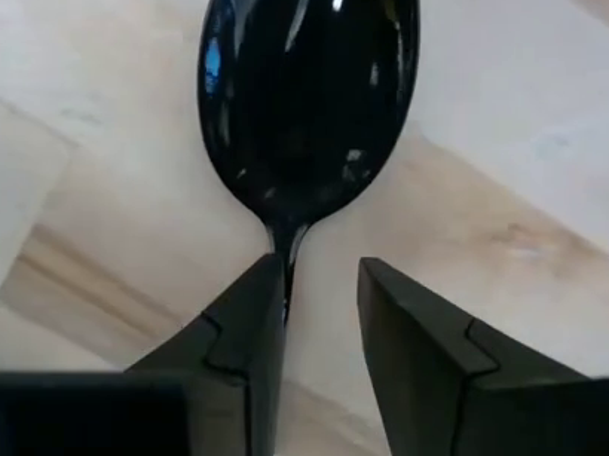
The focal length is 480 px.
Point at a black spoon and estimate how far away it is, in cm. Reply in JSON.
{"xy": [309, 55], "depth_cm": 9.5}
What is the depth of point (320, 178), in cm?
10.4
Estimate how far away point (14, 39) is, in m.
0.106
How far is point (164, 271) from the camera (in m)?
0.115
